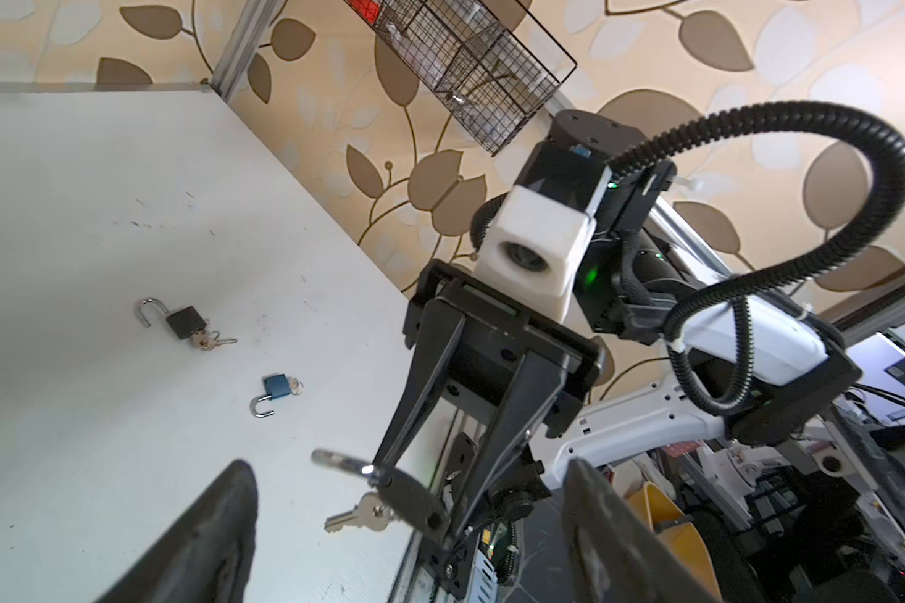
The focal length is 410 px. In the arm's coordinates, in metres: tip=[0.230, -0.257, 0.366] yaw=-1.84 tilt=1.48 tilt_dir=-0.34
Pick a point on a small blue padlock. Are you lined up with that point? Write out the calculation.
Small blue padlock: at (279, 384)
Where the gripper would land if lowered straight down: below the picture
Offset right in the picture ≈ 0.059 m
Offset up in the picture ≈ 0.276 m
Picture right, in the arm's axes = (cos(yaw), sin(yaw)) = (cos(-1.84), sin(-1.84)) = (-0.266, -0.964)
Picture up, in the arm's axes = (-sin(yaw), cos(yaw)) = (0.964, -0.266)
Move = offset right × picture right + offset up × picture up = 0.059 × (-0.266, -0.964) + 0.276 × (0.964, -0.266) = (0.250, -0.130) m
Target = tip + move = (0.230, -0.257) + (0.250, -0.130) = (0.480, -0.387) m
Distance to move = √(0.250² + (-0.130)²) = 0.282 m
Lined up (within 0.02 m)? 0.282 ≥ 0.02, so no
